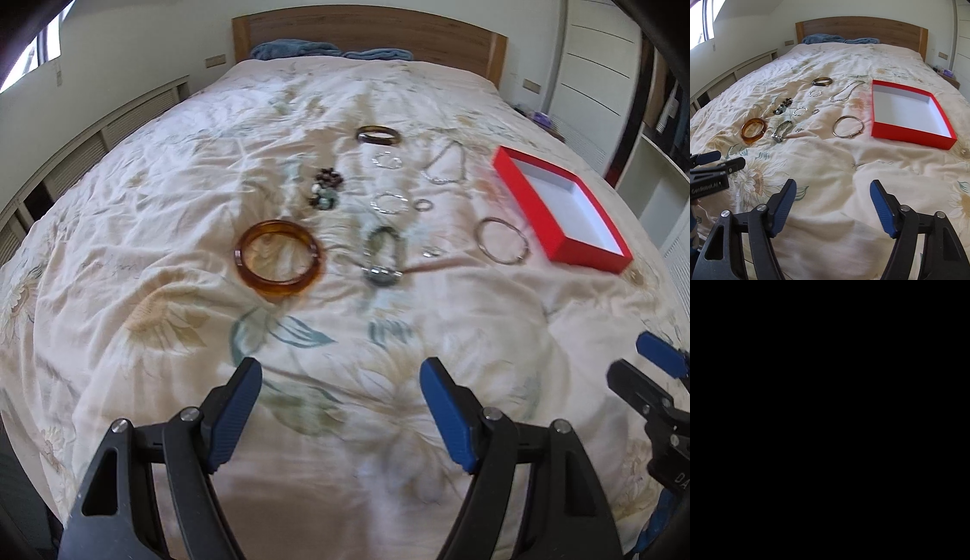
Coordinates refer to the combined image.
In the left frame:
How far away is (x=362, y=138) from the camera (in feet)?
1.229

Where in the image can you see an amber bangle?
(279, 264)

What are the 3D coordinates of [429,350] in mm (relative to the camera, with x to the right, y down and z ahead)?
(58, 39, 164)

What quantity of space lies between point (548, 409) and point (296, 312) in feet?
0.681

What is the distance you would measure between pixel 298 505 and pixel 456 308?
0.168m

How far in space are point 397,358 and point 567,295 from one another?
21.3 centimetres

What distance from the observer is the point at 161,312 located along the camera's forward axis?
140 mm

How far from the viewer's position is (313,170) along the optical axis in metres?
0.307

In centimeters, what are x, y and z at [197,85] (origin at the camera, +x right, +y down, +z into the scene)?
(-112.7, -160.3, 136.7)

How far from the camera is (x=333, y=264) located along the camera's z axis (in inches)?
8.82

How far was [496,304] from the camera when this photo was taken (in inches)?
7.44

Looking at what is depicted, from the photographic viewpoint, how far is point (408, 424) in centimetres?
13.1

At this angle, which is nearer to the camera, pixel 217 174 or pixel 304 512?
pixel 304 512

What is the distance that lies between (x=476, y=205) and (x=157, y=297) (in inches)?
13.33

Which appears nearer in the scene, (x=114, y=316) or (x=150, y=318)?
(x=150, y=318)

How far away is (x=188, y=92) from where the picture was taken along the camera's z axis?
138.4 centimetres

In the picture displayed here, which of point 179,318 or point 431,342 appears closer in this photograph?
point 179,318

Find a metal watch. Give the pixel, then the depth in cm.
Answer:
(383, 256), 23.1 cm

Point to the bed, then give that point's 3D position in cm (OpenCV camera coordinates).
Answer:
(129, 258), at (-22.0, -3.3, 20.9)

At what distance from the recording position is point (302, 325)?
185 mm
